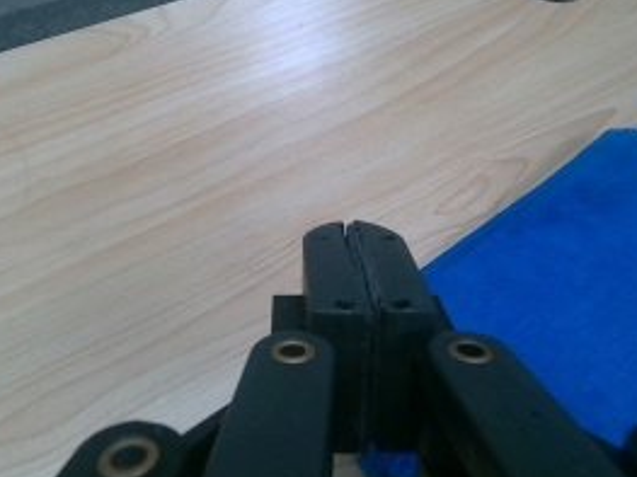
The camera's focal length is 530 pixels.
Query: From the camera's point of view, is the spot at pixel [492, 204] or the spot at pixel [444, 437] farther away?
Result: The spot at pixel [492, 204].
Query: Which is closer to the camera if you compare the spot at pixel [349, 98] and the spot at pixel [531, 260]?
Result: The spot at pixel [531, 260].
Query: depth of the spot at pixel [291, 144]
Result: ~25 centimetres.
